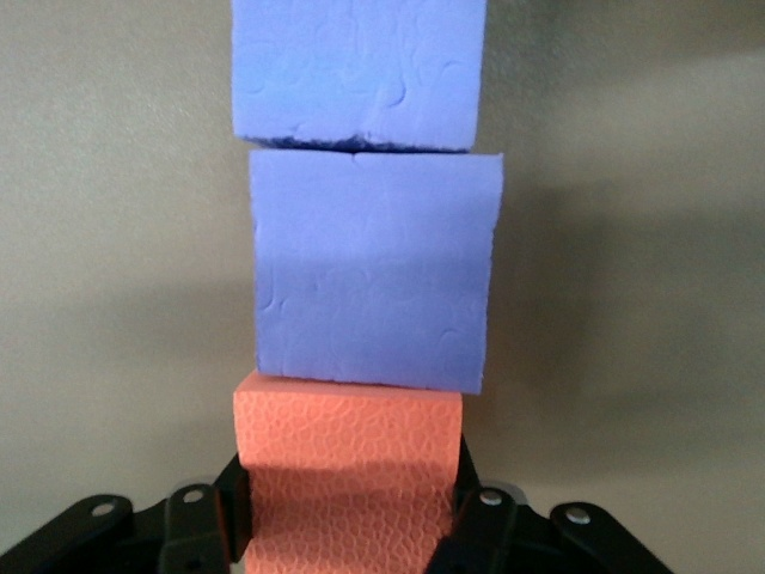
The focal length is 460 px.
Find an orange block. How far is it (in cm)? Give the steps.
Position in the image: (352, 463)
Endpoints: (250, 473), (456, 473)
Apparent size = 456 - 250 = 206 px
True size ~ 5.4 cm
Depth = focal length * true size / apparent size = 460 * 5.4 / 206 = 12.1 cm
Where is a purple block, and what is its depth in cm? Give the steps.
Position in the image: (373, 242)
Endpoints: (256, 268), (489, 274)
Apparent size = sqrt((489 - 256)**2 + (274 - 268)**2) = 233 px
True size ~ 5.8 cm
Depth = focal length * true size / apparent size = 460 * 5.8 / 233 = 11.5 cm
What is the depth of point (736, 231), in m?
0.158
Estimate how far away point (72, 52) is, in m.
0.162
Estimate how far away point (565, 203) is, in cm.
16.1
